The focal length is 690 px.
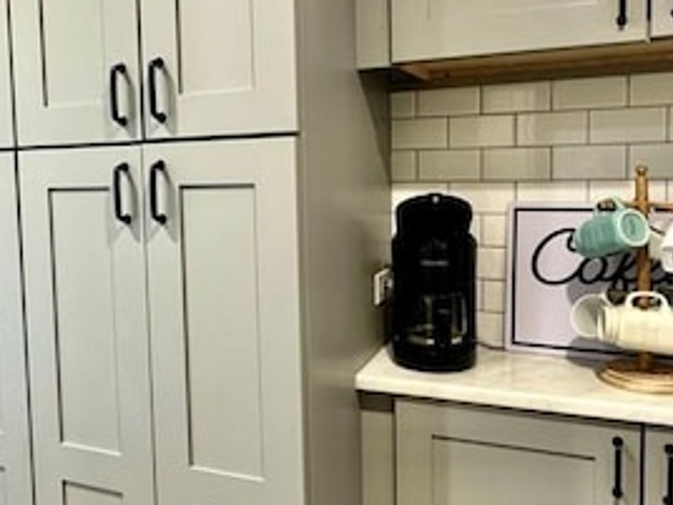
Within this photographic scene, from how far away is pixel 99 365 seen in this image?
144 cm

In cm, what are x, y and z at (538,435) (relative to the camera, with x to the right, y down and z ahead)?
(40, 36, 143)

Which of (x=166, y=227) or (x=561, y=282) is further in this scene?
(x=561, y=282)

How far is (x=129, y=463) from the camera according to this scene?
1.45 meters

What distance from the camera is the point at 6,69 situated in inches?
56.7

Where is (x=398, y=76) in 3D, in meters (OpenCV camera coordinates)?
(0.15, -0.47, 1.79)

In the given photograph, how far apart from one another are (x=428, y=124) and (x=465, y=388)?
712 millimetres

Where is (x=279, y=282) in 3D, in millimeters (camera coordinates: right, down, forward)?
(-112, 52, 1278)

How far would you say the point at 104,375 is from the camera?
1443 millimetres

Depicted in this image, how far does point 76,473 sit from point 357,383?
647 mm

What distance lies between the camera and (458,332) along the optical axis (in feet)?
5.19

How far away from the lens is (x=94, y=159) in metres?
1.39

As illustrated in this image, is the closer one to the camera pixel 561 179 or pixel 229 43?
pixel 229 43

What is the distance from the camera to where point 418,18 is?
1.49 metres

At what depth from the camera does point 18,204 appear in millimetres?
1467

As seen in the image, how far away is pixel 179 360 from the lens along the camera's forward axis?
54.2 inches

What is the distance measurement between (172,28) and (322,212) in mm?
465

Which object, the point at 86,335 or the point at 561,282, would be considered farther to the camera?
the point at 561,282

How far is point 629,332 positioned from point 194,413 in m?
0.89

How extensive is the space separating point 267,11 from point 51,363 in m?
0.89

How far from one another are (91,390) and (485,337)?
39.0 inches
